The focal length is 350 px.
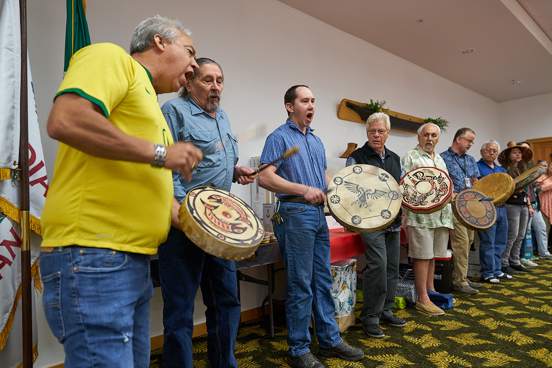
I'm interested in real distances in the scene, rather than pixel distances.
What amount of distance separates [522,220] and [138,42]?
5.69 metres

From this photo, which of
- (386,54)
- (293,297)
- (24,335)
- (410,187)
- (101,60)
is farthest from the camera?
(386,54)

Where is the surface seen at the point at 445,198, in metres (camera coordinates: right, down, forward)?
(1.17, 0.10, 2.43)

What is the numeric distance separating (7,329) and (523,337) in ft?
10.5

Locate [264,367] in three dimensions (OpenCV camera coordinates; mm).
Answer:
(-72, 1109, 2139)

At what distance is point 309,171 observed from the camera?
83.9 inches

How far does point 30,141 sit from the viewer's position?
1790mm

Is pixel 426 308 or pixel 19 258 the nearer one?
pixel 19 258

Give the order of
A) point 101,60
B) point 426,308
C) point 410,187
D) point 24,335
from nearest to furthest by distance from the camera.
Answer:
point 101,60 < point 24,335 < point 410,187 < point 426,308

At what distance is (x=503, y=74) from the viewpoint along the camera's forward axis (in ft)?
22.2

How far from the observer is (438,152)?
20.9ft

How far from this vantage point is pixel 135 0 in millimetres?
2676

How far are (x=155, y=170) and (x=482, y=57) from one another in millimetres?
6498

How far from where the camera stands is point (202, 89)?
1.71 meters

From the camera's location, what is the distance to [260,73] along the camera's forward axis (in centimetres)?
350

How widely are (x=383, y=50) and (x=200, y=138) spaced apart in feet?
14.8

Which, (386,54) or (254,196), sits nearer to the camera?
(254,196)

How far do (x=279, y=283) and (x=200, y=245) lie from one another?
224cm

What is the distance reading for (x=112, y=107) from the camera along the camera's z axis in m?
0.85

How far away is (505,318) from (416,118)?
11.2 ft

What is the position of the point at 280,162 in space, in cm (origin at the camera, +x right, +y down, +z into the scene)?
(3, -13, 211)

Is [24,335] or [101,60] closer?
[101,60]

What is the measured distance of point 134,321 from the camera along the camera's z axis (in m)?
1.02
